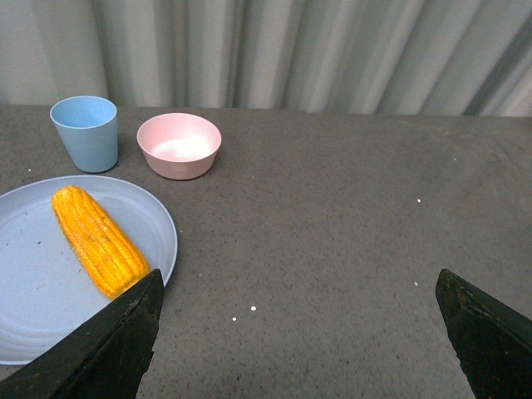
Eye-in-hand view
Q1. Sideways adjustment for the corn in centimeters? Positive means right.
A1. -15.5

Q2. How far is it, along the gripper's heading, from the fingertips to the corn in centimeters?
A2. 16.8

